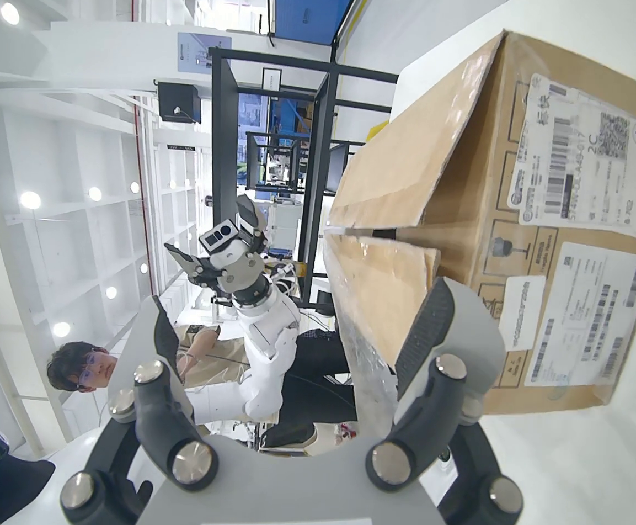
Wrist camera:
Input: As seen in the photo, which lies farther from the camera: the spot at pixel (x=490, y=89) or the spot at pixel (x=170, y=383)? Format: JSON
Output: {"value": "spot at pixel (x=490, y=89)"}
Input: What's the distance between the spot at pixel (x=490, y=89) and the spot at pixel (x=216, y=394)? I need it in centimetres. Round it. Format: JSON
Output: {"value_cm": 74}
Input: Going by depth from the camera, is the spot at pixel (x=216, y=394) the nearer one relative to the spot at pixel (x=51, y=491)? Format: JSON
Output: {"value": false}
